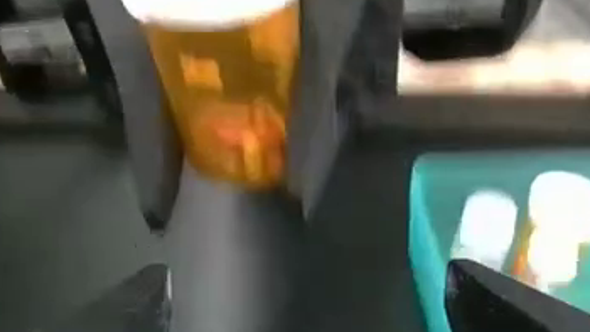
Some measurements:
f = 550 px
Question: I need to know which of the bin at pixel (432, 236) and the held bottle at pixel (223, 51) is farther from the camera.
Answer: bin

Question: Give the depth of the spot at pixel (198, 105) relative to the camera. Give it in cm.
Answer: 13.3

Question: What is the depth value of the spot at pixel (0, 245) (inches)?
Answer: 15.9

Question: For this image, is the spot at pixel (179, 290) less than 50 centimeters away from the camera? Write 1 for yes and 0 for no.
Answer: 1

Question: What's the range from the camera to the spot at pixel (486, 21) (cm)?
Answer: 18.7

